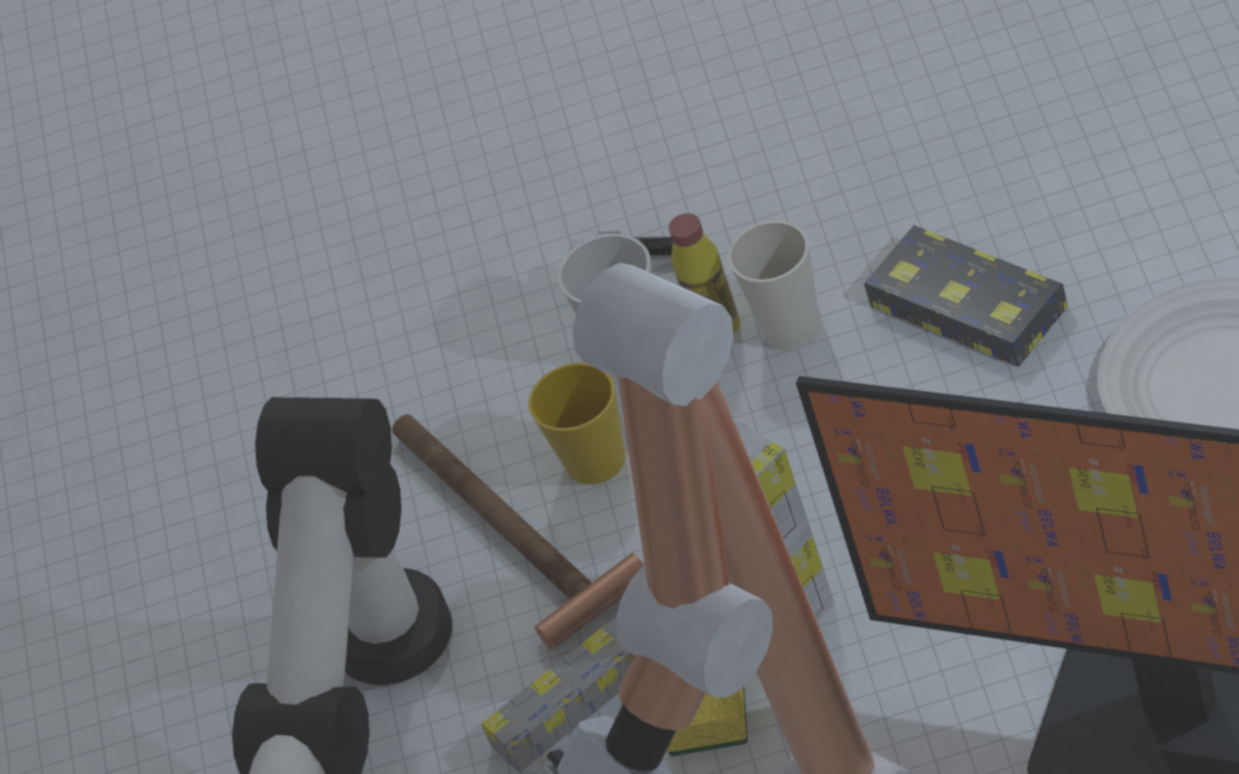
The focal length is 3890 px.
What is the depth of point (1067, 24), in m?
3.80
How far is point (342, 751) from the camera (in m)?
3.30
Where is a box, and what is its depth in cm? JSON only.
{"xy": [966, 295], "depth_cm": 355.5}
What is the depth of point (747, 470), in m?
2.74
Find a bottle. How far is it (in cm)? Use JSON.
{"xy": [700, 264], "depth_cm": 356.3}
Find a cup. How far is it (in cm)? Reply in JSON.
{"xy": [580, 421], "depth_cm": 357.6}
